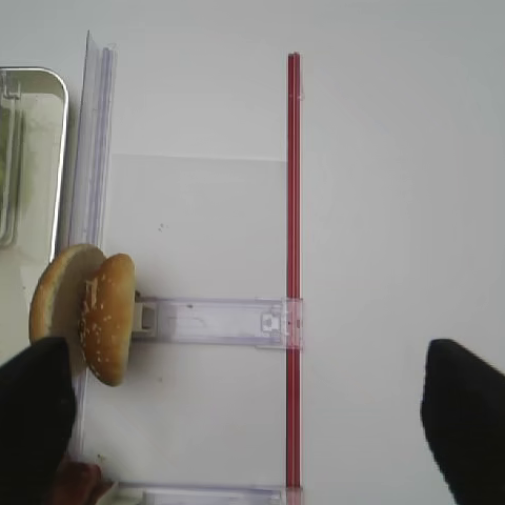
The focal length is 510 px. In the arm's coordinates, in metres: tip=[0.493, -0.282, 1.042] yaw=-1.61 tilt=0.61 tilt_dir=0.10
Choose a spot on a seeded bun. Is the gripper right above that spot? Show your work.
Seeded bun: pixel (106, 321)
Where the gripper would land: (281, 360)
Error right in the picture: about -0.106 m
Error up in the picture: about 0.025 m
Picture right, in the arm's axes = (cos(yaw), sin(yaw)) = (cos(-1.61), sin(-1.61)) = (-0.039, -0.999)
Picture up, in the arm's axes = (-sin(yaw), cos(yaw)) = (0.999, -0.039)
Move = error right * picture right + error up * picture up = -0.106 * (-0.039, -0.999) + 0.025 * (0.999, -0.039) = (0.029, 0.105) m
Goal = tip + move = (0.493, -0.282) + (0.029, 0.105) = (0.522, -0.177) m
Length of the move = sqrt(0.029^2 + 0.105^2) = 0.109 m
Lined up (within 0.02 m)? 0.109 >= 0.02, so no
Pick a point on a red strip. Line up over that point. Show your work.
Red strip: pixel (294, 58)
Where the gripper would land: (281, 360)
Error right in the picture: about 0.014 m
Error up in the picture: about 0.256 m
Picture right, in the arm's axes = (cos(yaw), sin(yaw)) = (cos(-1.61), sin(-1.61)) = (-0.039, -0.999)
Picture up, in the arm's axes = (-sin(yaw), cos(yaw)) = (0.999, -0.039)
Move = error right * picture right + error up * picture up = 0.014 * (-0.039, -0.999) + 0.256 * (0.999, -0.039) = (0.255, -0.024) m
Goal = tip + move = (0.493, -0.282) + (0.255, -0.024) = (0.748, -0.306) m
Length of the move = sqrt(0.255^2 + (-0.024)^2) = 0.256 m
Lined up already (within 0.02 m)? 0.256 >= 0.02, so no
